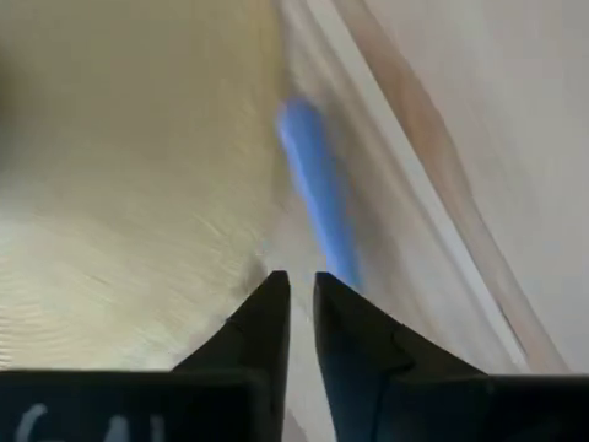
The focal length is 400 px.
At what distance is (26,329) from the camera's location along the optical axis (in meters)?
0.224

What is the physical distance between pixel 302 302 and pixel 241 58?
0.386ft

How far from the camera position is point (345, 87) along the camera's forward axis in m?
0.170

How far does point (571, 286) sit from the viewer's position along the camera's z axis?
0.181 meters

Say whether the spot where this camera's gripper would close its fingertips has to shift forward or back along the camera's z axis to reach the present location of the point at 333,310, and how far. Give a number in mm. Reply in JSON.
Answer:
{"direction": "back", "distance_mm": 26}

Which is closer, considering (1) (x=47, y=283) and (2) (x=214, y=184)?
(2) (x=214, y=184)

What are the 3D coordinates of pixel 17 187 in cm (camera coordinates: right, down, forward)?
(-14.7, -1.8, 20.0)

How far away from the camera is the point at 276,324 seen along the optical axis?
0.073 meters

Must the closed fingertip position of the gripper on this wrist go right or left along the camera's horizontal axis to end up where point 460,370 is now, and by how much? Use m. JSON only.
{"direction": "right", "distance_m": 0.022}

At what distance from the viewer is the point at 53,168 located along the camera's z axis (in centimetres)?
19.5

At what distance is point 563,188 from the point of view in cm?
17.1

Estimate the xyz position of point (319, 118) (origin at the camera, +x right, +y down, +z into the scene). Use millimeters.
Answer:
(11, -44, 173)

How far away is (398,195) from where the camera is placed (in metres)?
0.180

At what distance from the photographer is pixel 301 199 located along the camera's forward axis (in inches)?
7.28

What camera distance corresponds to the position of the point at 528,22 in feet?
0.515

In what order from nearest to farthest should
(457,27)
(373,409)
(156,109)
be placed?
(373,409) → (457,27) → (156,109)

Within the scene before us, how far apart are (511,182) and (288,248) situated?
101mm

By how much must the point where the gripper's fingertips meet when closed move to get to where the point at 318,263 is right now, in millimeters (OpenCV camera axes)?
(8, 0, 83)

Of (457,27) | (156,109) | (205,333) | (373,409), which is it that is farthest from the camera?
(205,333)

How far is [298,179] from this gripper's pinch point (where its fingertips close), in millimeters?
81

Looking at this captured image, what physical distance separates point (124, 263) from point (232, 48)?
12.0cm

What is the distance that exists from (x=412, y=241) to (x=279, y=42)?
0.345 feet

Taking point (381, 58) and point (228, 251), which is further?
point (228, 251)

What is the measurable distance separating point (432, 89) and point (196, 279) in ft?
0.459

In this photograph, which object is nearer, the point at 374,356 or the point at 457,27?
the point at 374,356

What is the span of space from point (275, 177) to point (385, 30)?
0.076 metres

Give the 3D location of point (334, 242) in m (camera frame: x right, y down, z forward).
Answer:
(0.017, 0.010, 0.179)
